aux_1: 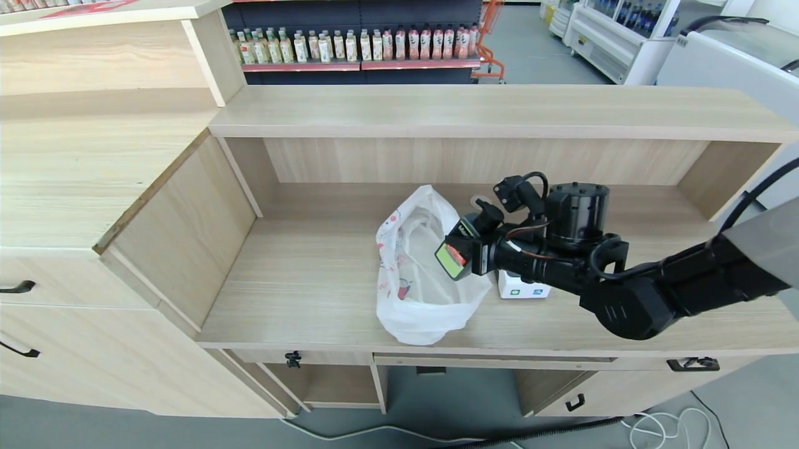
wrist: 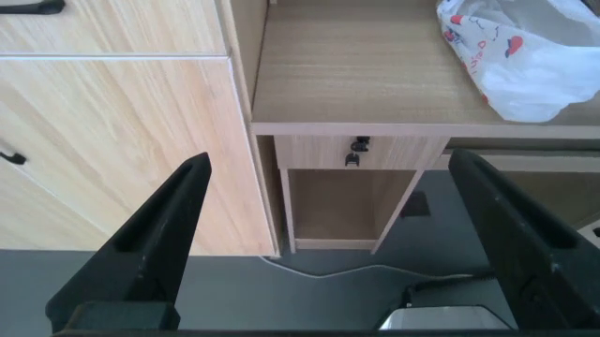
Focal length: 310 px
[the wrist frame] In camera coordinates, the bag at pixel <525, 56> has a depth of 38.2 centimetres.
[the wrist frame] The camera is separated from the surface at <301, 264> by 103.3 centimetres.
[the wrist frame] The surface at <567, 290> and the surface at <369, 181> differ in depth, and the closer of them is the surface at <567, 290>.
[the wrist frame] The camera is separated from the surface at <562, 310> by 7.3 centimetres.
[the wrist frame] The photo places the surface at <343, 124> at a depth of 44.4 centimetres.
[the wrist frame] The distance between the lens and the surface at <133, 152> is 51.3 centimetres.
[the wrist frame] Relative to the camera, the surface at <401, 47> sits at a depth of 54.0 centimetres.
